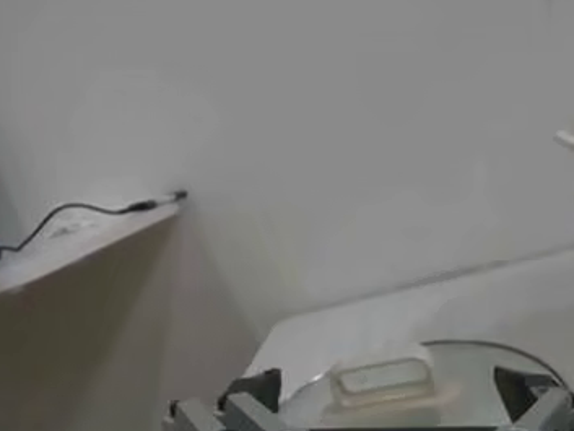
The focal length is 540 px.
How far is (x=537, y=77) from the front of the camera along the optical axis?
2.172ft

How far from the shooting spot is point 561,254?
676 millimetres

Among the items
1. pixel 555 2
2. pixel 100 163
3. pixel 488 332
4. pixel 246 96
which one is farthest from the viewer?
pixel 100 163

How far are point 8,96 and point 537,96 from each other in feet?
2.423

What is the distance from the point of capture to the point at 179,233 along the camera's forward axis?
819mm

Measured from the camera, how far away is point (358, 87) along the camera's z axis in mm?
717

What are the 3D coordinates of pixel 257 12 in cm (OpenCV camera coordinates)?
(-3.5, -26.4, 72.8)

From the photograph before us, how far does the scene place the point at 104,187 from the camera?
831 mm

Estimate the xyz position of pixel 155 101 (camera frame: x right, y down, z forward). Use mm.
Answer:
(-179, -156, 786)

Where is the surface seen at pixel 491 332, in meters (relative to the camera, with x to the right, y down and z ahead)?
(0.216, 0.123, 0.534)

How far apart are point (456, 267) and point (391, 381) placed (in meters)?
0.337

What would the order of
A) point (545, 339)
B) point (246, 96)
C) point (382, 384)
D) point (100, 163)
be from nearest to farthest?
1. point (382, 384)
2. point (545, 339)
3. point (246, 96)
4. point (100, 163)

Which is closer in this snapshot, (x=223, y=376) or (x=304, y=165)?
(x=304, y=165)

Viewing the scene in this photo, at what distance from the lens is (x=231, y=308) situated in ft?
2.707

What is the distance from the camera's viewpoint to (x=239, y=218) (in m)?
0.793

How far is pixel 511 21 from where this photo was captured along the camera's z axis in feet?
2.154

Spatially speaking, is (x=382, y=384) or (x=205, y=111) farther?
(x=205, y=111)

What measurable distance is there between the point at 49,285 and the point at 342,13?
0.601 metres

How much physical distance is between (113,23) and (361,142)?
1.224ft

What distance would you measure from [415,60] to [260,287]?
0.387 meters

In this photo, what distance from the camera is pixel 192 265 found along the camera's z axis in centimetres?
82.5

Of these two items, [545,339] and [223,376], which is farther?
[223,376]

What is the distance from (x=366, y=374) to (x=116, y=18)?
0.593 metres
